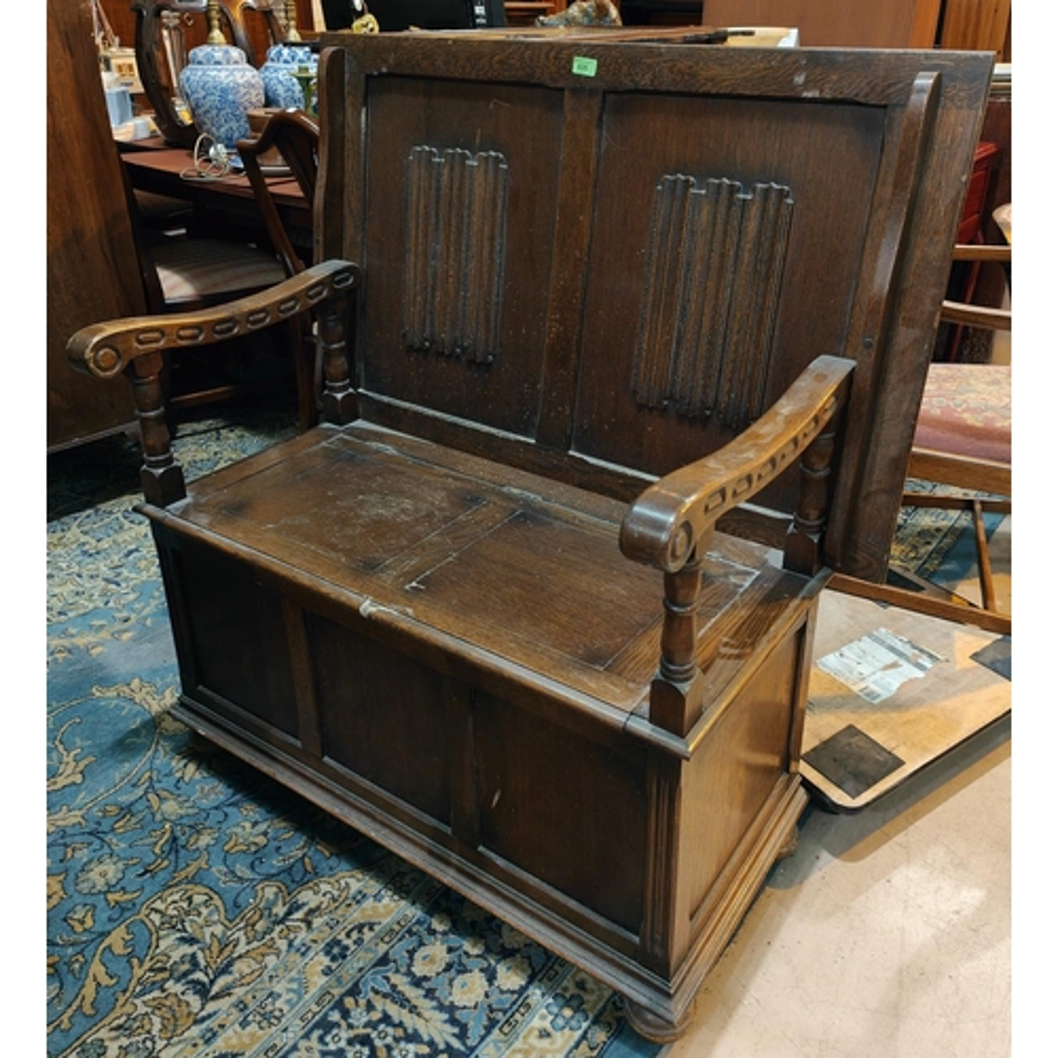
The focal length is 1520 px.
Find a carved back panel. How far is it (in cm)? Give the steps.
Location: (648, 248)
Edge pixels: (318, 216), (946, 274)
Apparent span = √((946 − 318)² + (274 − 216)²) = 631 px
Physical span ≈ 84.3 cm
Depth = focal length × physical span ÷ apparent span = 1520 × 84.3 ÷ 631 = 203.1 cm
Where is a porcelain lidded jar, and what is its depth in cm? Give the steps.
Location: (221, 92)
Edge pixels: (210, 45), (233, 149)
Apparent span = √((233 − 210)² + (149 − 45)²) = 107 px
Physical span ≈ 23.0 cm
Depth = focal length × physical span ÷ apparent span = 1520 × 23.0 ÷ 107 = 326.7 cm
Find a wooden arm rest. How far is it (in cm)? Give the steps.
Location: (204, 322)
Edge pixels: (68, 358), (358, 278)
Apparent span = √((358 − 68)² + (358 − 278)²) = 301 px
Physical span ≈ 41.5 cm
Depth = focal length × physical span ÷ apparent span = 1520 × 41.5 ÷ 301 = 209.6 cm
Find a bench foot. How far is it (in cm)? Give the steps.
Location: (657, 1023)
Edge pixels: (625, 1012), (686, 1029)
Apparent span = √((686 − 625)² + (1029 − 1012)²) = 63 px
Physical span ≈ 7.8 cm
Depth = focal length × physical span ÷ apparent span = 1520 × 7.8 ÷ 63 = 188.2 cm
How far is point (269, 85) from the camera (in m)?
3.359
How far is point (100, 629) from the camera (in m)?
2.693
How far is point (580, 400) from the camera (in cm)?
214.1
